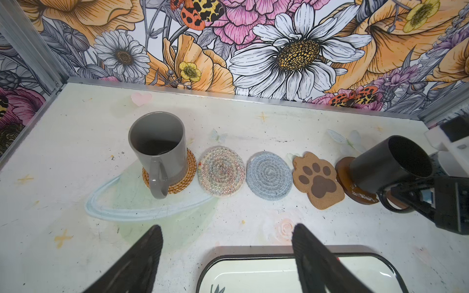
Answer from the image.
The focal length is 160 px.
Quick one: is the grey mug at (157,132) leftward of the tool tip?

Yep.

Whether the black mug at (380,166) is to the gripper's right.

Yep.

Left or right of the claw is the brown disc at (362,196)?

Right.

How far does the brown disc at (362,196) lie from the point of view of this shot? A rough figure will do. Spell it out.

Three hundred sixty-six millimetres.

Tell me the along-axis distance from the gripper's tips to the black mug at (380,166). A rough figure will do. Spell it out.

One hundred ninety-three millimetres.

